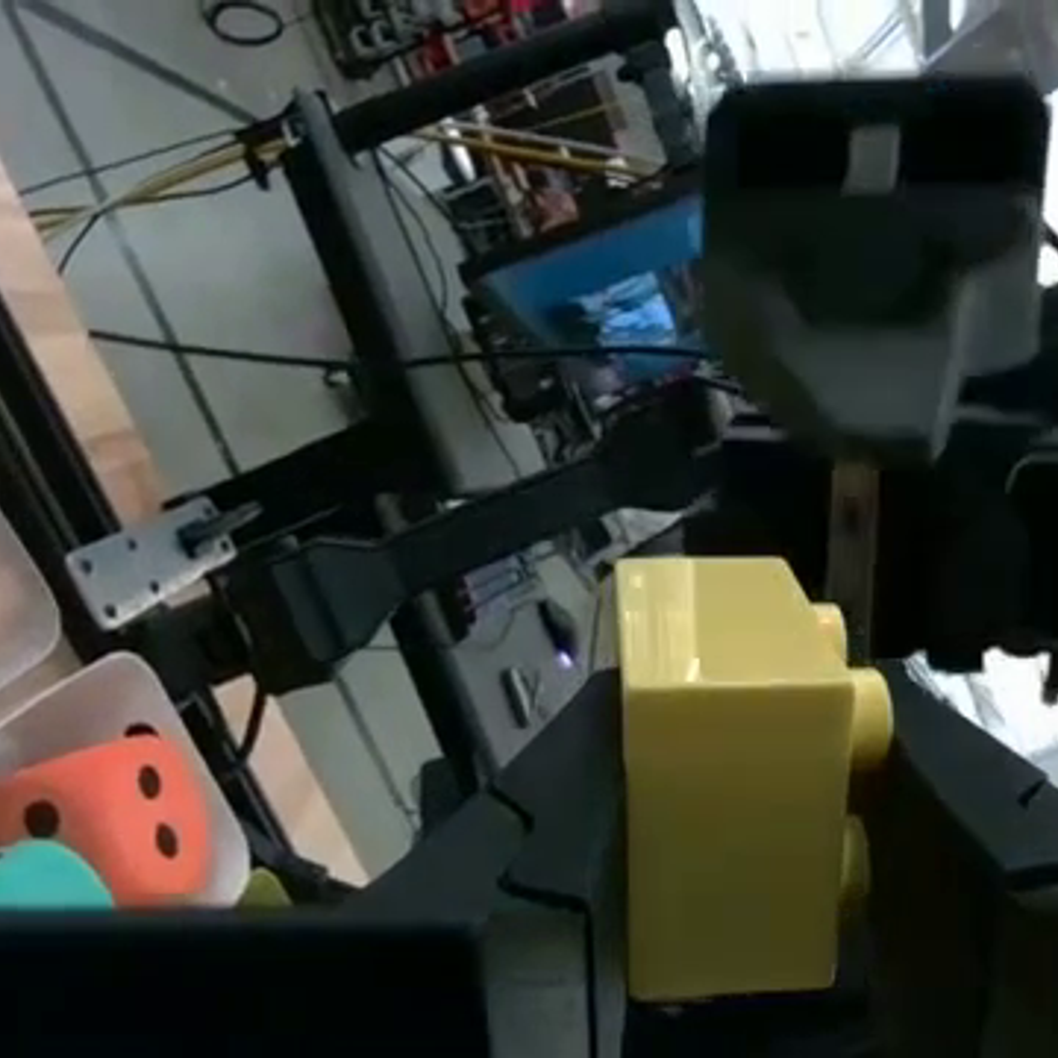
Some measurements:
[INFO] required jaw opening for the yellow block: 0.7 inches
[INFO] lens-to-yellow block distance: 3.1 inches
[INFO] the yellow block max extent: 1.7 inches
